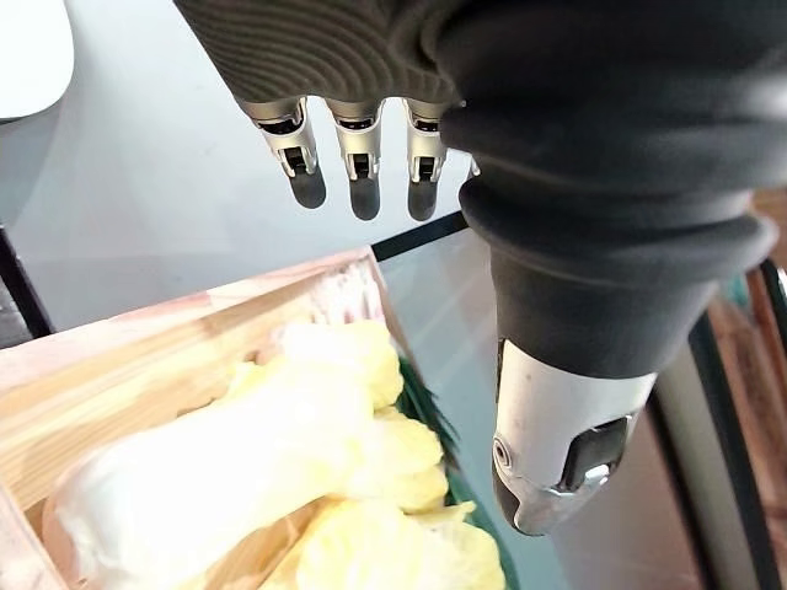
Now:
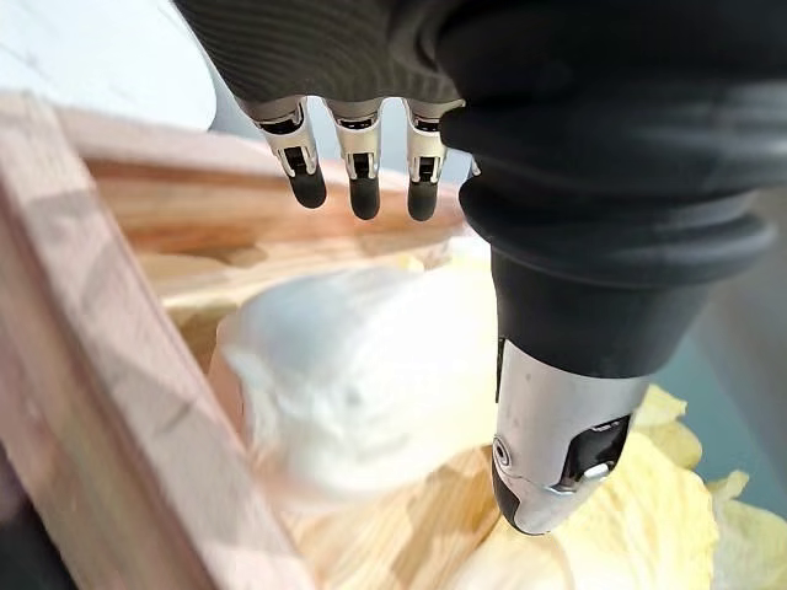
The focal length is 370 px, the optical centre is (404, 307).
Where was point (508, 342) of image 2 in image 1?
on the gripper
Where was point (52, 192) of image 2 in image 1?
out of view
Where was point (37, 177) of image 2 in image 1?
out of view
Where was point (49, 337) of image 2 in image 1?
out of view
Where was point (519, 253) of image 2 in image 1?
on the gripper
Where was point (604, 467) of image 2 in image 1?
on the gripper
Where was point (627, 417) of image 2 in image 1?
on the gripper
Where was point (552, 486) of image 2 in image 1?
on the gripper
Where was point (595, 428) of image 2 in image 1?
on the gripper
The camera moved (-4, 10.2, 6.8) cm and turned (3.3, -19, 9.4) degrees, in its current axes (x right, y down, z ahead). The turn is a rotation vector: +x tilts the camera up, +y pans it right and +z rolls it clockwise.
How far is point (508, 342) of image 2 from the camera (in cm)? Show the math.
Same point in image 1: it moves with the camera, so can't triangulate
Depth by eye ≈ 7.5 cm
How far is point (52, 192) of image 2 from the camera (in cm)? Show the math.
Same point in image 1: out of view, so can't triangulate
Depth by eye ≈ 9.4 cm
